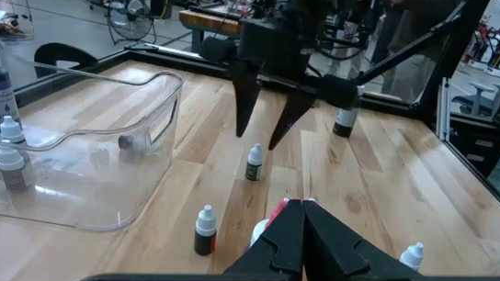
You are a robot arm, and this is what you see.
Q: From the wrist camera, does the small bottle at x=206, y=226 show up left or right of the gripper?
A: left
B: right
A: A
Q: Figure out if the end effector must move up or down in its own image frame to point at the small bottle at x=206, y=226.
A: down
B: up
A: A
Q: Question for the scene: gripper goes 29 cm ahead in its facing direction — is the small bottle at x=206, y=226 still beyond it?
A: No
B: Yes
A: A
